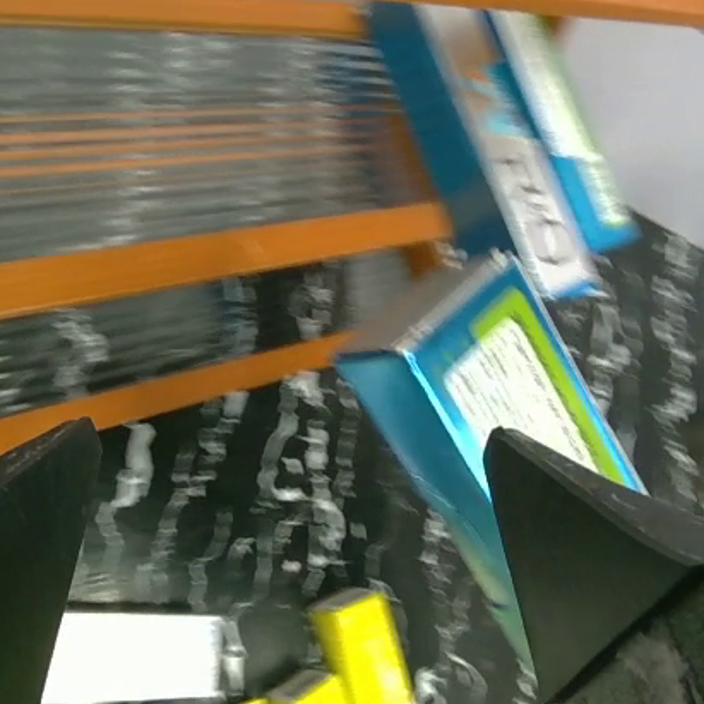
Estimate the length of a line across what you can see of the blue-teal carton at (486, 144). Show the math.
Actual size ≈ 6.0 cm
Edges: (428, 171), (528, 126)
Size in pixels = √((528 - 428)² + (171 - 126)²) = 110 px
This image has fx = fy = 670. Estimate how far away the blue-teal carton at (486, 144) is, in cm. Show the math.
Distance = focal length · actual size / size in pixels = 670 · 6.0 / 110 = 36.5 cm
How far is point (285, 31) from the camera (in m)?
0.351
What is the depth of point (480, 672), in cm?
50.6
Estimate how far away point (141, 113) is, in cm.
47.5
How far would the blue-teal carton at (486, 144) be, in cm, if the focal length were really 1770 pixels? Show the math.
Distance = focal length · actual size / size in pixels = 1770 · 6.0 / 110 = 96.5 cm
